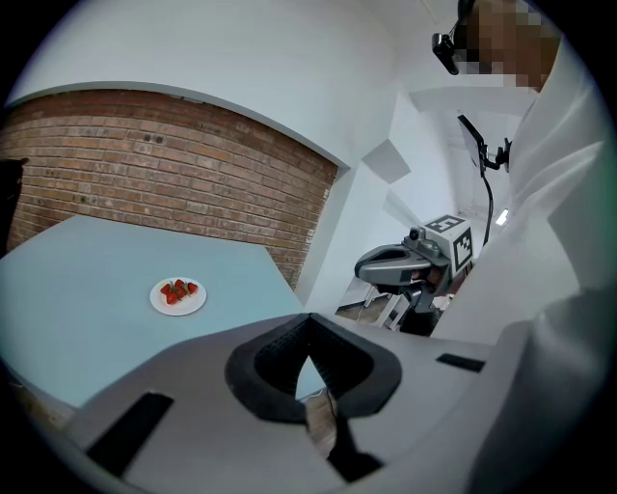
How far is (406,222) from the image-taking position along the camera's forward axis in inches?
61.99

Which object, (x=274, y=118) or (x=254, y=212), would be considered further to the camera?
(x=254, y=212)

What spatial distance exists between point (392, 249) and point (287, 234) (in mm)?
816

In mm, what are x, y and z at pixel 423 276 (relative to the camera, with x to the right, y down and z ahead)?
(181, 48, 193)

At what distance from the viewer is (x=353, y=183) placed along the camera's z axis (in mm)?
878

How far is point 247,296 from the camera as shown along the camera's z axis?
439 millimetres

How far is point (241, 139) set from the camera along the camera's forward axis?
2.050 feet

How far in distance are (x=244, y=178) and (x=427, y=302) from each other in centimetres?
89.5

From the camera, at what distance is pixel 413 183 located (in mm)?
1301

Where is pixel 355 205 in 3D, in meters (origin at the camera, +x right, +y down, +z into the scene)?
(0.315, -0.276, 0.954)

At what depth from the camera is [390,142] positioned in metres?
0.698

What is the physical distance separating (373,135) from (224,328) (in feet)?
3.917

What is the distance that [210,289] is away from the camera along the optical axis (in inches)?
15.49

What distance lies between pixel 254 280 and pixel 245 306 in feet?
0.489

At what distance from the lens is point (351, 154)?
0.850 m

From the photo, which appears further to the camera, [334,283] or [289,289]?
[334,283]

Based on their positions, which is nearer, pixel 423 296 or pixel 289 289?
pixel 423 296
